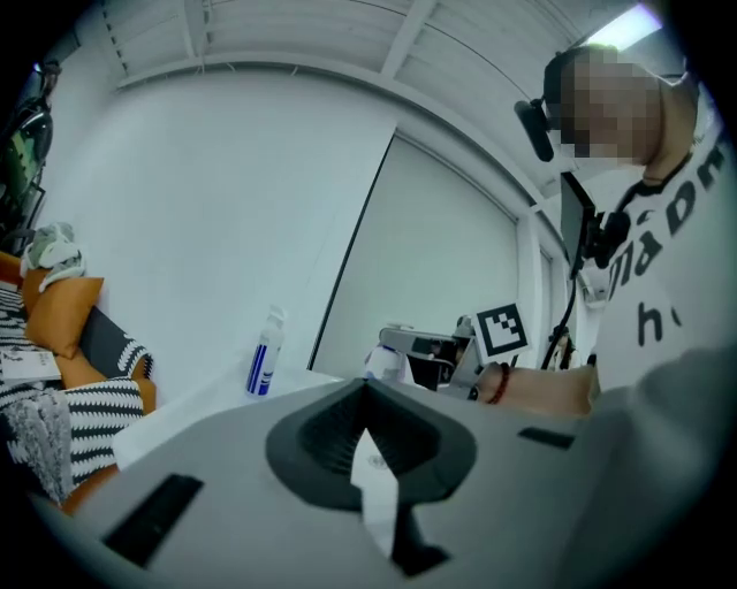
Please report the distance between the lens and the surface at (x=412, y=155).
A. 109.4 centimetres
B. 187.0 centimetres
A
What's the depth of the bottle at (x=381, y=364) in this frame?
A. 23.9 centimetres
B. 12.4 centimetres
A
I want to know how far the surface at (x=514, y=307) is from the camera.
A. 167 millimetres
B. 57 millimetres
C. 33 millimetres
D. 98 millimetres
A
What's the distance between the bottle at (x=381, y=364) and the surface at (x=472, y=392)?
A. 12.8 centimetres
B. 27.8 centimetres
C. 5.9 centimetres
A
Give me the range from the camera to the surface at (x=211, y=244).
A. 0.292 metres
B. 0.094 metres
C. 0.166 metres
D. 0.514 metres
D
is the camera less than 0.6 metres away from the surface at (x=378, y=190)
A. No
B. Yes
A
